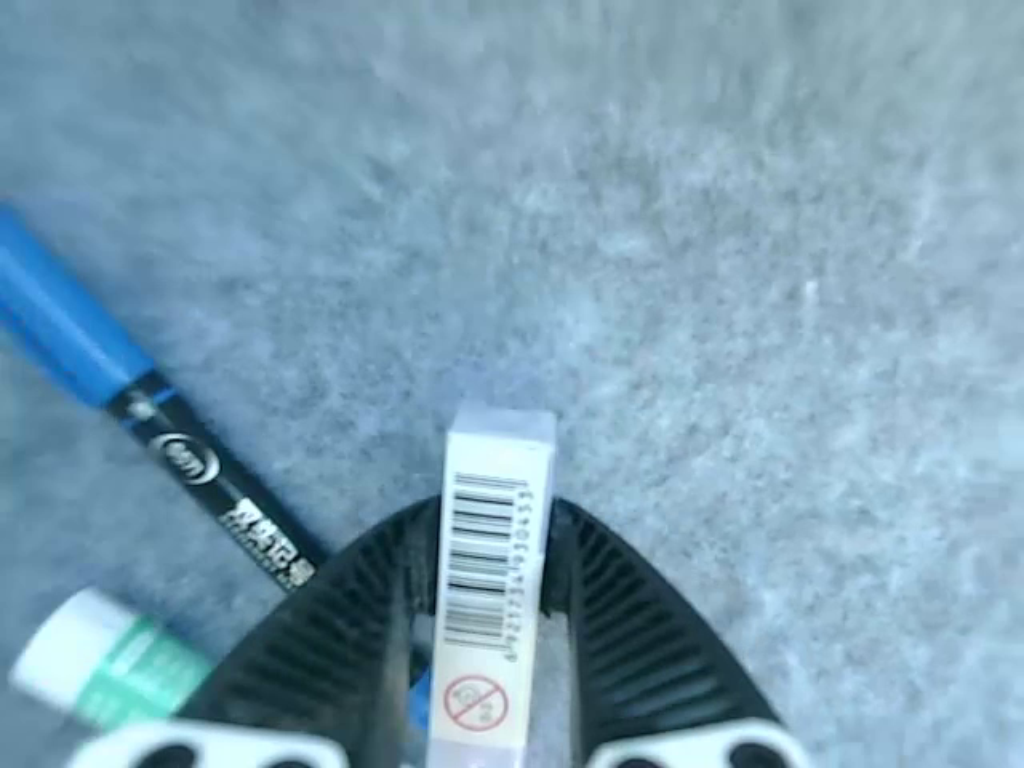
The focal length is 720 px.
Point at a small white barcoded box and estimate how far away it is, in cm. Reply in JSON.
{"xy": [492, 564], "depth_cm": 11.5}
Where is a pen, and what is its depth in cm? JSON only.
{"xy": [112, 360], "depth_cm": 12.1}
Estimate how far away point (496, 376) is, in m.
0.128
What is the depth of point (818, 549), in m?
0.134
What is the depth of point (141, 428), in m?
0.124
